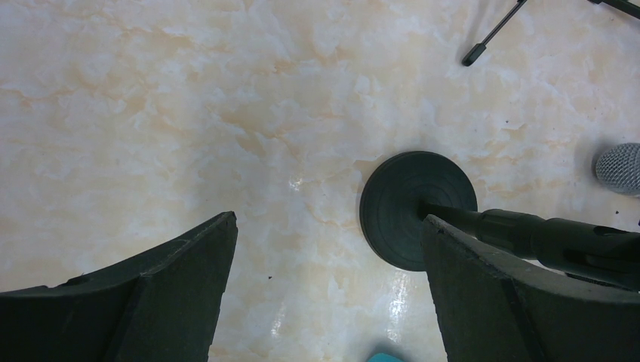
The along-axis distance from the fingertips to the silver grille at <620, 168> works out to 0.12 metres.
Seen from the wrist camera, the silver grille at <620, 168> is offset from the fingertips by 0.27 metres to the right.
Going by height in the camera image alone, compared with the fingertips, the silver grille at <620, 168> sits higher.
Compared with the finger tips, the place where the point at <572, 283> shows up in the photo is lower.
